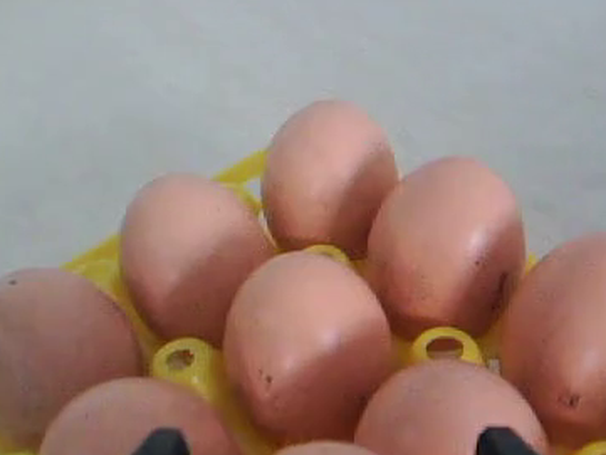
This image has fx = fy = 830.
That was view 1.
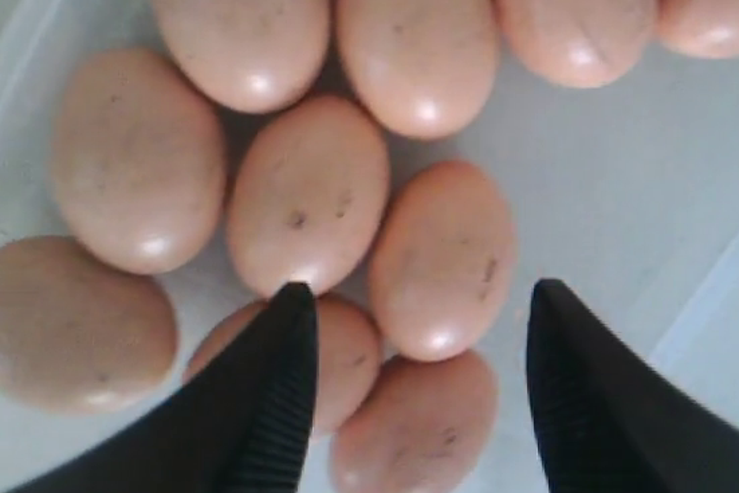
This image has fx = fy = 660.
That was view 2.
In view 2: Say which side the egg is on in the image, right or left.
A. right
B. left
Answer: B
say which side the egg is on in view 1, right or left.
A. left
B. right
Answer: B
